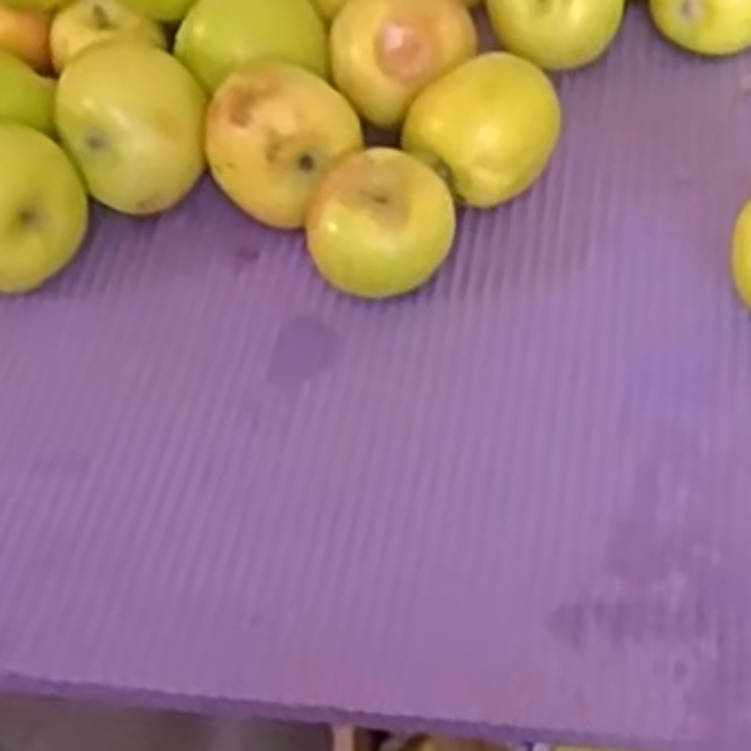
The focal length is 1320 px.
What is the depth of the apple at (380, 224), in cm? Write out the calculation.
Opposite edges: (380, 147), (380, 300)
Real span ~ 6.0 cm
Span in pixels = 300 - 147 = 153 px
Depth = focal length * real span / span in pixels = 1320 * 6.0 / 153 = 51.8 cm
